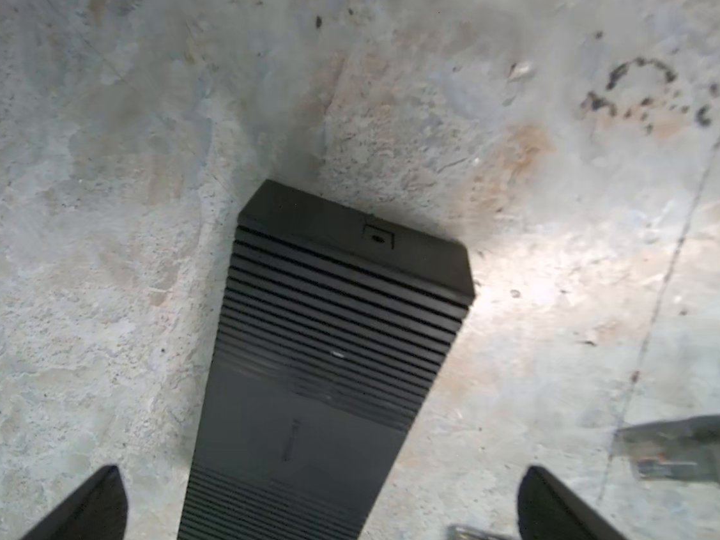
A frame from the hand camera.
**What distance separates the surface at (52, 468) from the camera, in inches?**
8 inches

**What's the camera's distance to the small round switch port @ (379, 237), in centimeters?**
13 centimeters

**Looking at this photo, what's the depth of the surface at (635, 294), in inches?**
5 inches

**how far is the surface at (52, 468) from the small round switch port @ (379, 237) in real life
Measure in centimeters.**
21 centimeters

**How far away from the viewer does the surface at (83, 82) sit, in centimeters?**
13 centimeters

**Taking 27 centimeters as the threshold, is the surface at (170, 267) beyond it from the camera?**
no

